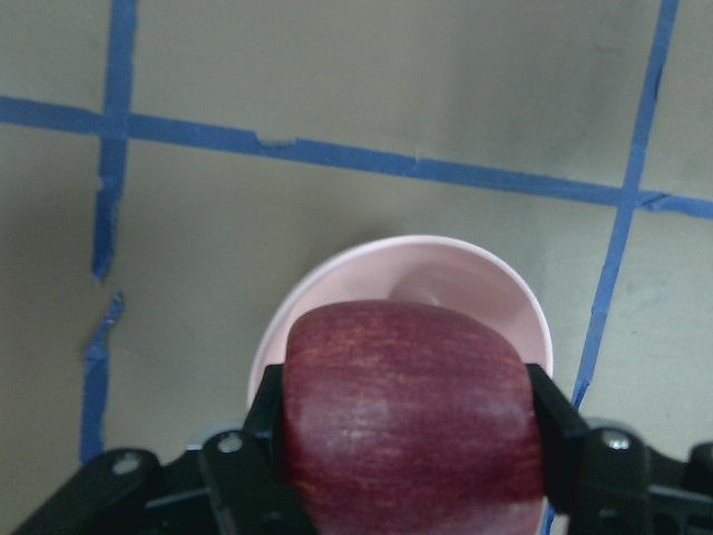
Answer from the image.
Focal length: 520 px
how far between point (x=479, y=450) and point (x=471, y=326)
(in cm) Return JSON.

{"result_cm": 3.3}

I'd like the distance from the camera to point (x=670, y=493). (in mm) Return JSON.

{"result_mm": 98}

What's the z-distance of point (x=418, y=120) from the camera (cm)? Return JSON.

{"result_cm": 23.4}

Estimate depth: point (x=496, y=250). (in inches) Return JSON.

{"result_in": 10.1}

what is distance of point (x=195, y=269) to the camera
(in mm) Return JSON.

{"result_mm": 224}

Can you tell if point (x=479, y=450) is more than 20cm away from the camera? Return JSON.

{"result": false}

